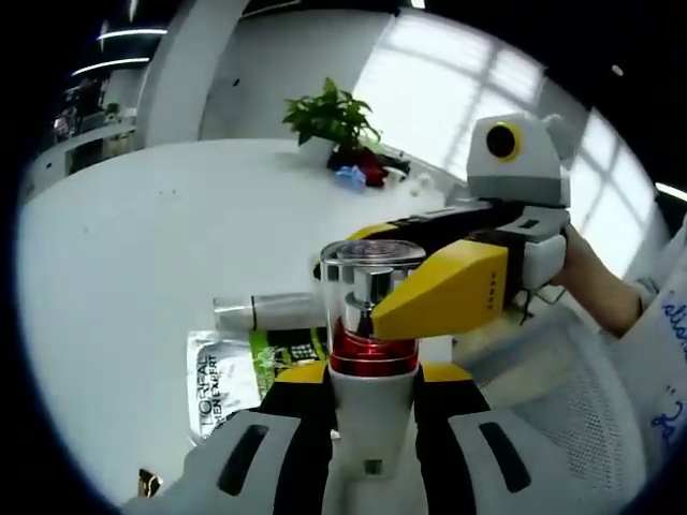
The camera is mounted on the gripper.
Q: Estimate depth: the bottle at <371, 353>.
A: 8.3 centimetres
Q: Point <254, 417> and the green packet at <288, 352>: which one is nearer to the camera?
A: point <254, 417>
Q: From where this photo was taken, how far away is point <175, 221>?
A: 27.3 centimetres
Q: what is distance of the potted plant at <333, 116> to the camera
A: 73.3 centimetres
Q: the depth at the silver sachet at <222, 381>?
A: 14.6 centimetres
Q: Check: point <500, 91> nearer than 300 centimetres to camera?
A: yes
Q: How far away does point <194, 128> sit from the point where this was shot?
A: 173.9 centimetres
